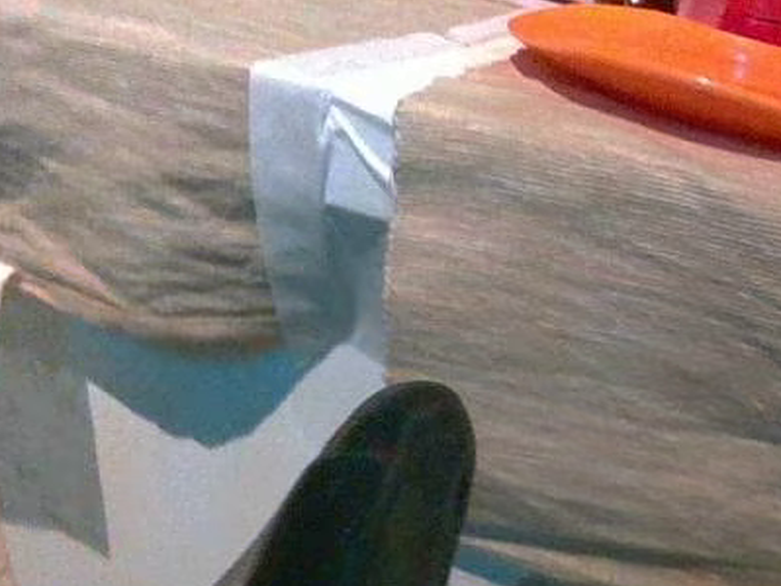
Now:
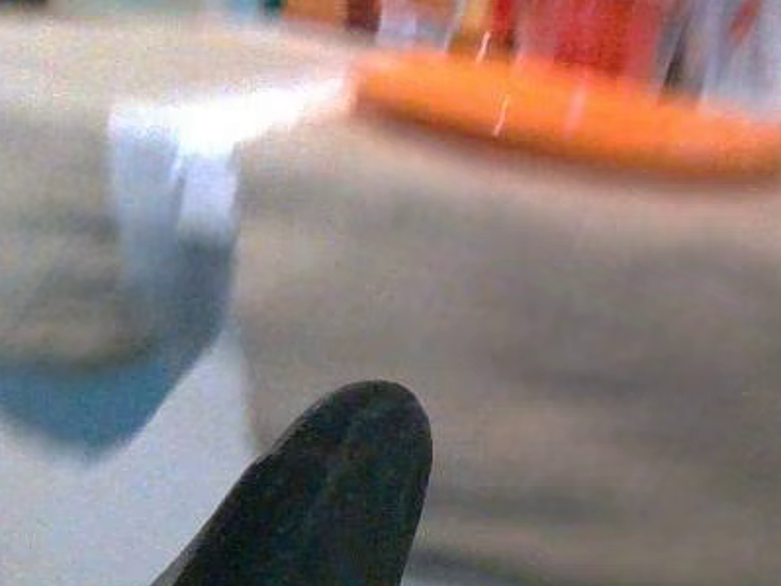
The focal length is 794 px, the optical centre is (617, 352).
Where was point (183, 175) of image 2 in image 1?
[335, 130]
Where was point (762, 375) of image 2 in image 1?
out of view
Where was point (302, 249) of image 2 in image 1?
[469, 226]
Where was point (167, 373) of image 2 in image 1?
[303, 357]
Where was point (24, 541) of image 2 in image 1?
[150, 521]
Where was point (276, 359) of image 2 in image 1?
[430, 355]
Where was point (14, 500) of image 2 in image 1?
[142, 479]
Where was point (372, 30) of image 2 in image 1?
out of view
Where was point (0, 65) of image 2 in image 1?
out of view
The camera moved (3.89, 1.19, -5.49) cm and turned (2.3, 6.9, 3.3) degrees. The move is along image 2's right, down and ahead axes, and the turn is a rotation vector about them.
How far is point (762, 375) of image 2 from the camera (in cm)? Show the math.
Same point in image 1: out of view, so can't triangulate
Depth ≈ 28.8 cm
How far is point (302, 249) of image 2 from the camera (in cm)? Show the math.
Same point in image 1: (469, 226)
Lens distortion: small
Without the rotation = (469, 226) rotated by (-2.3, -6.9, -3.3) degrees = (362, 267)
Shift in x = 362 − 302 = 60 px
Pixels from centre = 362 − 617 = -255 px
Depth = (focal length × move right − pixels from centre × move ahead) ÷ shift = (794 × 3.89 − (-255) × (-5.49)) ÷ 60 = (3088.66 − 1399.95) ÷ 60 = 1688.71 ÷ 60 = 28.1 cm
